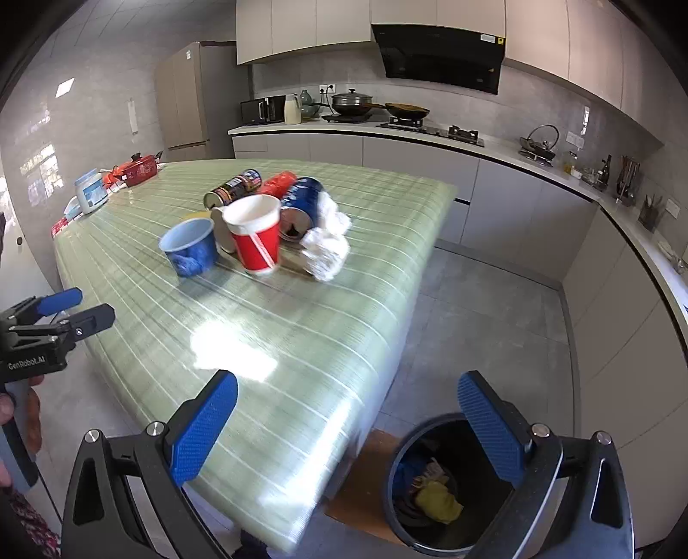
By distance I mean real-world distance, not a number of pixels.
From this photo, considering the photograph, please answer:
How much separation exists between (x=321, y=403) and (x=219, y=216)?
274mm

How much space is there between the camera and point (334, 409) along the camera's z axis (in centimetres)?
19.9

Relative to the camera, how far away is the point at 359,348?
239 mm

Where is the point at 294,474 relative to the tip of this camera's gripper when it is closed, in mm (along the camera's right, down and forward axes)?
(-38, 91, 27)

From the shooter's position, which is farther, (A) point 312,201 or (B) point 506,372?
(B) point 506,372

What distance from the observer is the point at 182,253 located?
0.282 metres

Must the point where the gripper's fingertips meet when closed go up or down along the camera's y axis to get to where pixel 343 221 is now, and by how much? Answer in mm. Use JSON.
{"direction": "up", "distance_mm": 129}

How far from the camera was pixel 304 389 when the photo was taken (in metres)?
0.204

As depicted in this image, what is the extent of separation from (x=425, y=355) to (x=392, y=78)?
202.7 centimetres

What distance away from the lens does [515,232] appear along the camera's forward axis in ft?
4.772

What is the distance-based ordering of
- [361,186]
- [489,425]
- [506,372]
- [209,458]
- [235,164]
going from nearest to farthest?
[489,425]
[209,458]
[361,186]
[235,164]
[506,372]

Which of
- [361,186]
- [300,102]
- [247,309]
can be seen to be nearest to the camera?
[247,309]

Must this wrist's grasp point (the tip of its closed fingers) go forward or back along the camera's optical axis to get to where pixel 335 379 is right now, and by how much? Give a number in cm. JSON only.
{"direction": "forward", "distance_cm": 8.5}

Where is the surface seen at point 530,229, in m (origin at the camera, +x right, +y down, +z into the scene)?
(1.201, -0.439, 1.380)

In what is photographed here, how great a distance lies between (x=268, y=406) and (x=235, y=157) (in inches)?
99.59

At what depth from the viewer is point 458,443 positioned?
41.2cm

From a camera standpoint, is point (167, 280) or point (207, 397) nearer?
point (207, 397)

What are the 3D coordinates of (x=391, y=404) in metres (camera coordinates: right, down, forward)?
(0.190, 0.452, 1.039)

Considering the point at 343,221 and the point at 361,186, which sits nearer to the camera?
the point at 343,221

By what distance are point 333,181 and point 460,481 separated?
727mm

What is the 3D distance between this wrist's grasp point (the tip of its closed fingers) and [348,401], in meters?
0.094

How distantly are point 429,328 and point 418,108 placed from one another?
151.0cm

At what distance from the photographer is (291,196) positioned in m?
0.332

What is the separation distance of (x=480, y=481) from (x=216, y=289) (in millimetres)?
575

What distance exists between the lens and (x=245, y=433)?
0.173 m

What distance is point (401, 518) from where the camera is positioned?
41.1 cm

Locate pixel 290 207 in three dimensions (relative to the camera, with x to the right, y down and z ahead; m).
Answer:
(-0.071, -0.114, 0.322)
